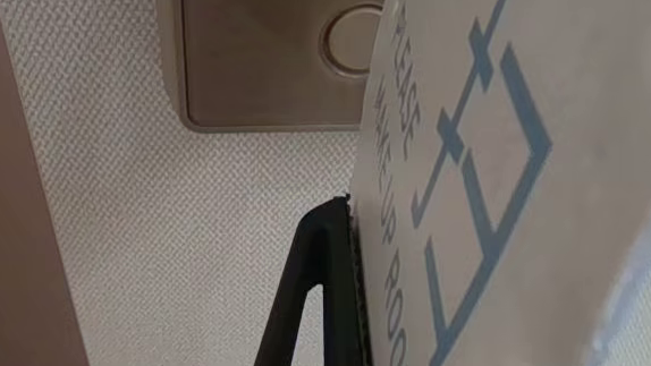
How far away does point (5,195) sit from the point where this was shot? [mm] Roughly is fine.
That's 551 mm.

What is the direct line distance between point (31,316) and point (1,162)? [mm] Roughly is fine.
Just about 185 mm.

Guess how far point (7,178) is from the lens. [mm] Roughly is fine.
The depth is 541 mm.

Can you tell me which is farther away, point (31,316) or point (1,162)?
Point (31,316), by depth.

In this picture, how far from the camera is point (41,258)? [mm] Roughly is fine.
Point (41,258) sits about 596 mm away.

